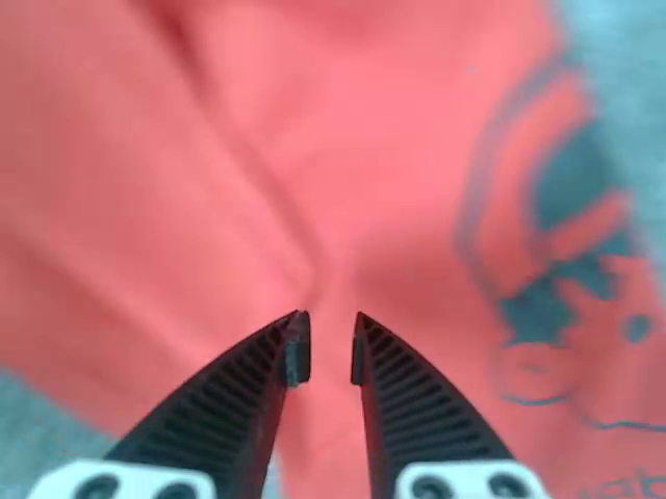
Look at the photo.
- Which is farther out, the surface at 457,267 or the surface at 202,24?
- The surface at 457,267
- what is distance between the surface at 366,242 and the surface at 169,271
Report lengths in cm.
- 6.7 centimeters
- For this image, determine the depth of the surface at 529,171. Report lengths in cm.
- 14.1 centimeters
